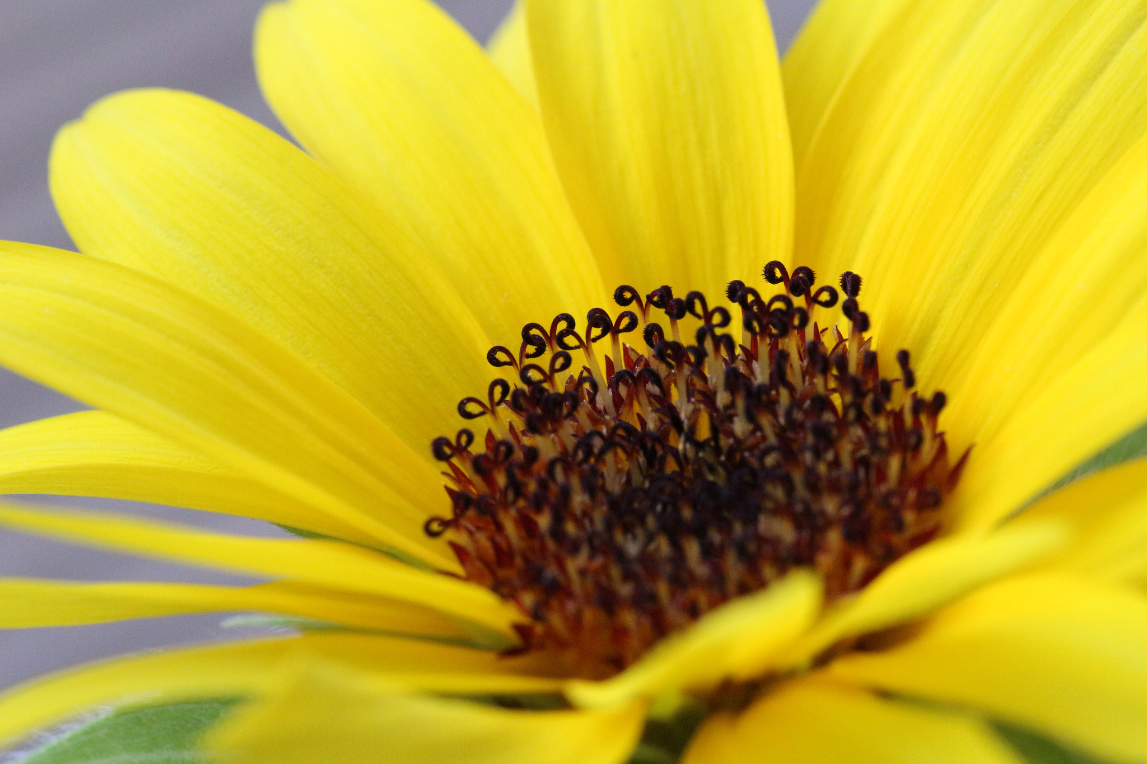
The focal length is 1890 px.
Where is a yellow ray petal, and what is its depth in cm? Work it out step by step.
Pixel: (271, 248)
Endpoints: (71, 124), (477, 382)
Span in pixels = sqrt((477 - 71)^2 + (382 - 124)^2) = 481 px
Physical span ≈ 3.1 cm
Depth = focal length * physical span / span in pixels = 1890 * 3.1 / 481 = 12.2 cm
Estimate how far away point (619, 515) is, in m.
0.11
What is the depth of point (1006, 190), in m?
0.11
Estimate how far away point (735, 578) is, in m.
0.10
